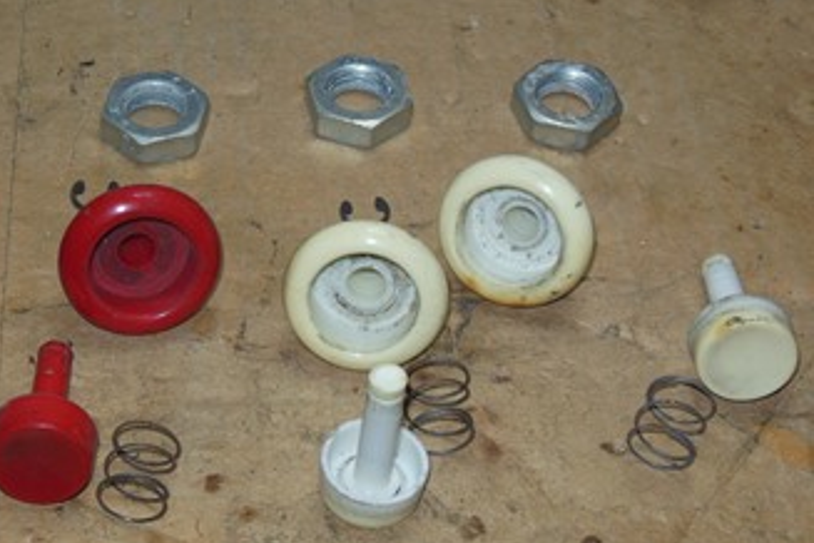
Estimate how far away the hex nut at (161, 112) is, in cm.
44.3
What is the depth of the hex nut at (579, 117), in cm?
45.2
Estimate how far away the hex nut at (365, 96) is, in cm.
45.1
